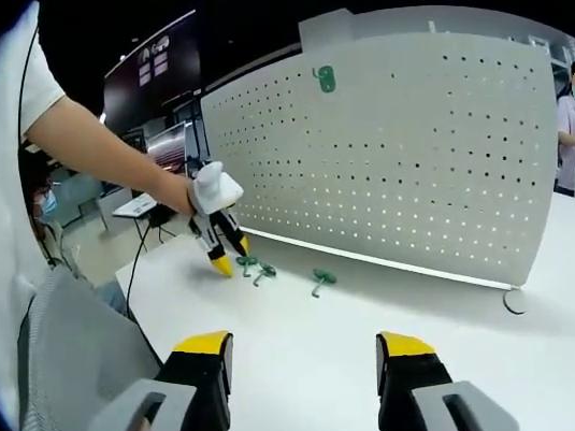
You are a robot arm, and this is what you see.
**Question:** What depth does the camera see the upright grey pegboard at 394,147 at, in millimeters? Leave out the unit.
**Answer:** 288

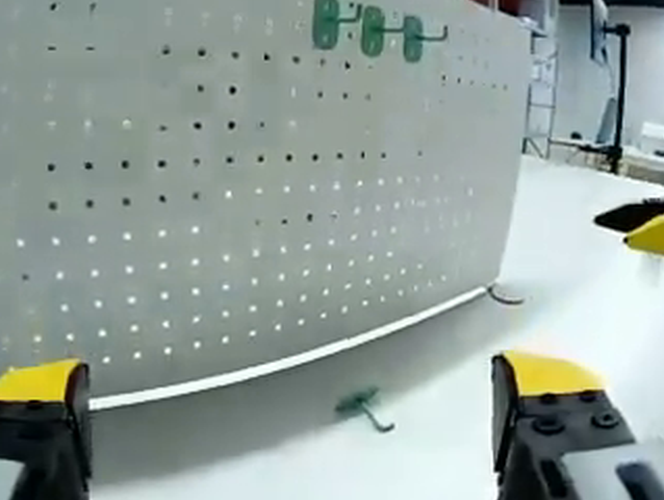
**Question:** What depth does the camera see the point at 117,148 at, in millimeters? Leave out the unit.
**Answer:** 259

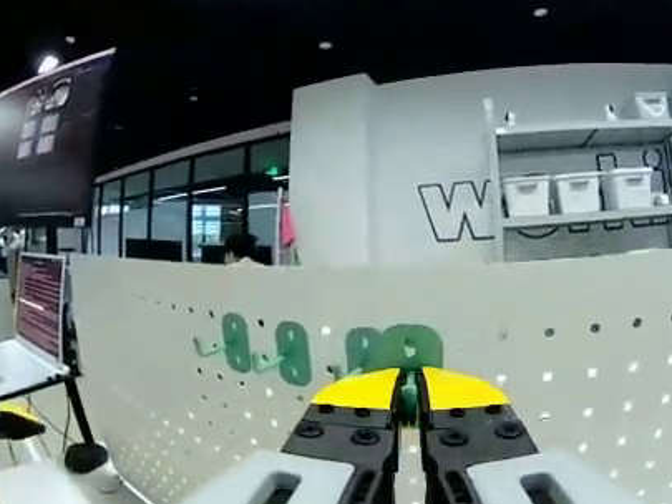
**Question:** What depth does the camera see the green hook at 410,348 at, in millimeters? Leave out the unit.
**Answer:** 122

